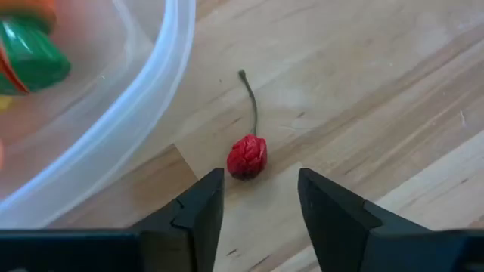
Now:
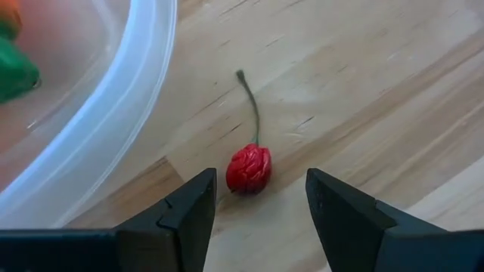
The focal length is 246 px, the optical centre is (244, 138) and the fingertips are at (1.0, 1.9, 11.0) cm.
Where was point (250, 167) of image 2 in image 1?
[248, 153]
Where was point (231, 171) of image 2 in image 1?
[231, 158]
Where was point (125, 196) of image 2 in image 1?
[138, 177]
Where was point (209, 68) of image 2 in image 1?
[215, 67]
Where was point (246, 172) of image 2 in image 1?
[245, 158]
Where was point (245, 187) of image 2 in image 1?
[244, 172]
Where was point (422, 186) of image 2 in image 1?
[396, 176]
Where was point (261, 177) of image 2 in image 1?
[258, 162]
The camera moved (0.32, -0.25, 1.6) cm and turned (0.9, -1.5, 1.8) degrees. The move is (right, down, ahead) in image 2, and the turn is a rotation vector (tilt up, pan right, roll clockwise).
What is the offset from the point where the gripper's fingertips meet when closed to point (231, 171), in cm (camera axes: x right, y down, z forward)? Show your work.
Same point in image 1: (231, 158)
Lens distortion: small
Corrected for the turn = (231, 158) rotated by (-0.9, 1.5, -1.8) degrees = (238, 162)
Disparity in y = 162 − 171 = -9 px, too small to triangulate
Depth ≈ 10.6 cm
Right of the camera = (x − centre x) × depth ÷ focal length = (231 − 244) × 10.6 ÷ 246 = -0.6 cm
Down from the camera = (y − centre y) × depth ÷ focal length = (171 − 138) × 10.6 ÷ 246 = 1.4 cm
From the fingertips = (right, down, depth) − fingertips = (-0.6, 1.4, 10.6) − (1.0, 1.9, 11.0) = (-1.6, -0.5, -0.4) cm
Would the fingertips close on that exact spot? yes
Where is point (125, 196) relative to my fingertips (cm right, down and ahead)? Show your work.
Same point in image 1: (138, 177)
Lens distortion: small
Corrected for the turn = (138, 177) rotated by (-0.9, 1.5, -1.8) degrees = (147, 184)
Disparity in x = 147 − 125 = 22 px
Pixels from centre = 147 − 244 = -97 px
Depth = (focal length × move right − pixels from centre × move ahead) ÷ disparity = (246 × 0.32 − (-97) × 1.6) ÷ 22 = (78.72 − (-155.2)) ÷ 22 = 233.92 ÷ 22 = 10.6 cm
Right of the camera = (x − centre x) × depth ÷ focal length = (125 − 244) × 10.6 ÷ 246 = -5.1 cm
Down from the camera = (y − centre y) × depth ÷ focal length = (196 − 138) × 10.6 ÷ 246 = 2.5 cm
From the fingertips = (right, down, depth) − fingertips = (-5.1, 2.5, 10.6) − (1.0, 1.9, 11.0) = (-6.1, 0.6, -0.4) cm
Would the fingertips close on that exact spot? no
